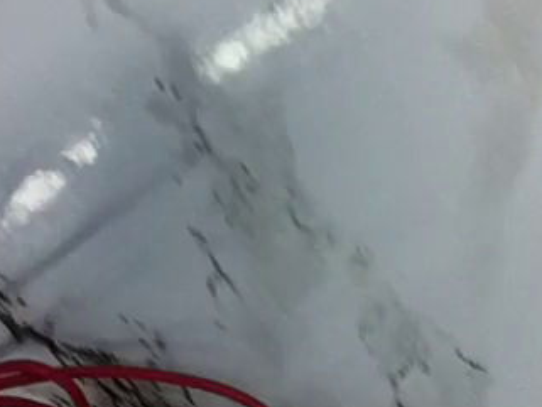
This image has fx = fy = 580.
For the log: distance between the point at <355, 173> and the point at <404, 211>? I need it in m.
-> 0.011 m
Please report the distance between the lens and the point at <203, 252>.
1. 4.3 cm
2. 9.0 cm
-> 2
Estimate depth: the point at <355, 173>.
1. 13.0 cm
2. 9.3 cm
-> 2
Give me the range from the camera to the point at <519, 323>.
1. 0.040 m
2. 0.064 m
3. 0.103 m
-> 3
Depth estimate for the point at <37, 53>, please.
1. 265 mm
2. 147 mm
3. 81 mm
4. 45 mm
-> 3
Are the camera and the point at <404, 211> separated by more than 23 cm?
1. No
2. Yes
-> 1
